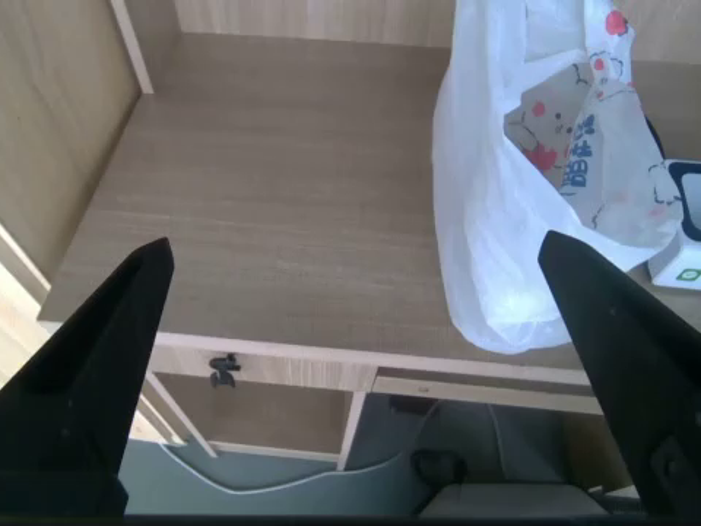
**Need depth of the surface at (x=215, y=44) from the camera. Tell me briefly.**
About 64.4 centimetres.

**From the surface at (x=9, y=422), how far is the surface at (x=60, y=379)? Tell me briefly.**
About 1.0 centimetres.

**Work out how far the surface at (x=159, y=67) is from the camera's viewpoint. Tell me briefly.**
Maybe 58.4 centimetres.

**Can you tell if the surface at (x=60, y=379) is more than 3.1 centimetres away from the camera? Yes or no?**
yes

